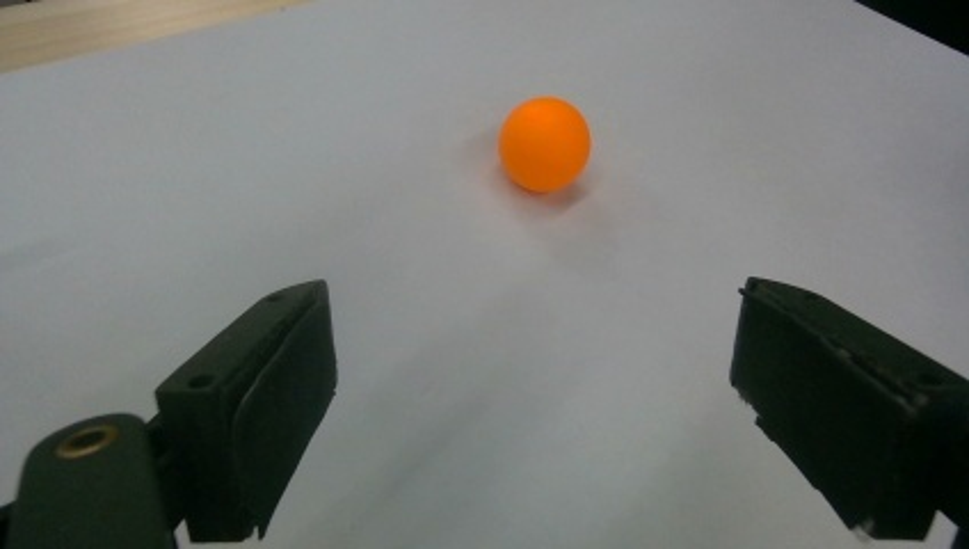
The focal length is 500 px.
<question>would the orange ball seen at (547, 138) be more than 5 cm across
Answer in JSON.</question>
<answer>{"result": false}</answer>
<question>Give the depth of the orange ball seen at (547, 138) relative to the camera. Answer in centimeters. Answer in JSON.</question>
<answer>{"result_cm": 20.2}</answer>
